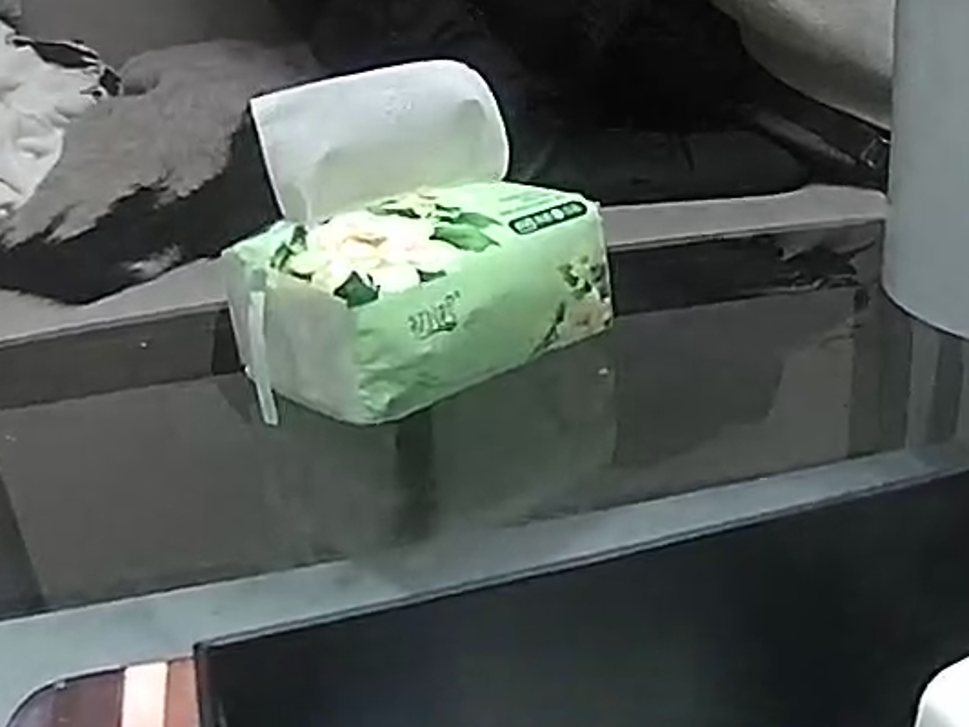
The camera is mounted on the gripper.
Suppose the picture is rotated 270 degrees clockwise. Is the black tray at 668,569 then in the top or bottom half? top
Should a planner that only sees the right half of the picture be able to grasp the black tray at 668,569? yes
